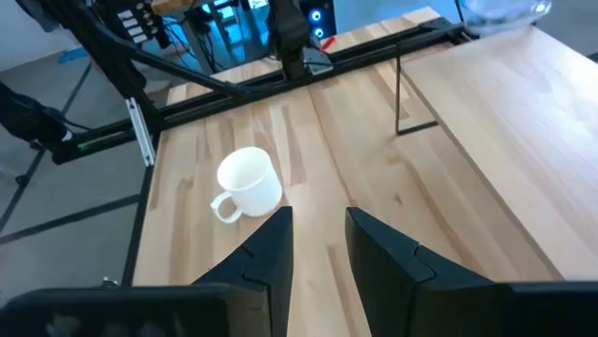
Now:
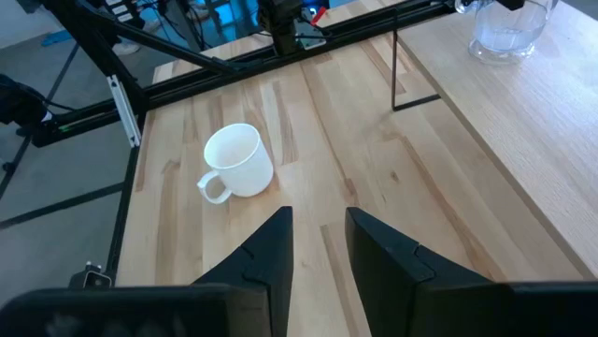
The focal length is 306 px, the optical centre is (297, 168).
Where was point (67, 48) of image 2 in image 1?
[82, 65]
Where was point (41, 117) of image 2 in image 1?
[62, 136]
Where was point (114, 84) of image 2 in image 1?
[132, 106]
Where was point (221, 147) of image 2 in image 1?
[234, 170]
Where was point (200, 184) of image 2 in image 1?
[213, 205]
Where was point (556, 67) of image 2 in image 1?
[548, 102]
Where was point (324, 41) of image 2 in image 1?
[331, 67]
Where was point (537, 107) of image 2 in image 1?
[530, 139]
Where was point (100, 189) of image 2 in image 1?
[109, 203]
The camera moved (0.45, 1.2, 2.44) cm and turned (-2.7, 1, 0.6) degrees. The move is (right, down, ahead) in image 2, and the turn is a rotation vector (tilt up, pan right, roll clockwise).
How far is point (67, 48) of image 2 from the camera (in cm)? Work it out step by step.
In image 1: (82, 65)
Lens distortion: small
Without the rotation = (82, 65) rotated by (2.7, -1, -0.6) degrees = (69, 50)
Parallax in x = 69 - 67 = 2 px, too small to triangulate
Estimated depth: about 319.1 cm
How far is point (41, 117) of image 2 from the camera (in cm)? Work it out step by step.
In image 1: (62, 136)
Lens distortion: small
Without the rotation = (62, 136) rotated by (2.7, -1, -0.6) degrees = (52, 123)
Parallax in x = 52 - 41 = 11 px
Pixels from centre = 52 - 297 = -245 px
Depth = (focal length * move right - pixels from centre * move ahead) / parallax = (306 * 0.45 - (-245) * 2.44) / 11 = (137.7 - (-597.8)) / 11 = 735.5 / 11 = 66.9 cm
